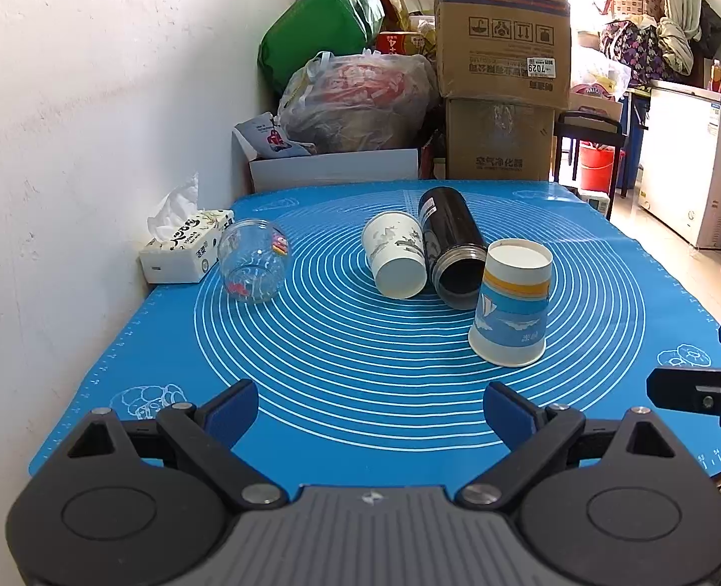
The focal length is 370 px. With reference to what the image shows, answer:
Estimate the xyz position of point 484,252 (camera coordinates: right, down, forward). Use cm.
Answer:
(10.9, -3.6, 31.8)

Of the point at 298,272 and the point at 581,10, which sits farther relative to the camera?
the point at 581,10

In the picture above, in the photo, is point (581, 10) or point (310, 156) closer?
point (310, 156)

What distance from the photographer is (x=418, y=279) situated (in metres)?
0.355

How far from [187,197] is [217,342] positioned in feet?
0.817

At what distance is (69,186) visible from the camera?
0.292 m

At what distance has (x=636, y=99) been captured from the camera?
163.5 cm

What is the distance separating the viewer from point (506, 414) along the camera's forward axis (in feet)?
0.382

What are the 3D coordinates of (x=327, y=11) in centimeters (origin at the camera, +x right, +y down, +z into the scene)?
(-8.1, -64.4, 67.9)

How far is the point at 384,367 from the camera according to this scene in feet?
0.952

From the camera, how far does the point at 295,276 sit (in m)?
0.427

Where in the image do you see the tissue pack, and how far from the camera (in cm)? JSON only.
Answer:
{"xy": [185, 247], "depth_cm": 41.1}

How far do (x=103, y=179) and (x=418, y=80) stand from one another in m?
0.672

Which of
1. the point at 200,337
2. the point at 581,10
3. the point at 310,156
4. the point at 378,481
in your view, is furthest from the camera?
the point at 581,10

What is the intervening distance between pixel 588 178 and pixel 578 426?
2468mm

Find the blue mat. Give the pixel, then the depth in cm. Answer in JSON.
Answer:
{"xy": [353, 359], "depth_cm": 30.3}

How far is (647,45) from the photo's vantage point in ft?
4.367

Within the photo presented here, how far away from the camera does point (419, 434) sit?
0.232m

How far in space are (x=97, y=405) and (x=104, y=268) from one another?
0.171 meters
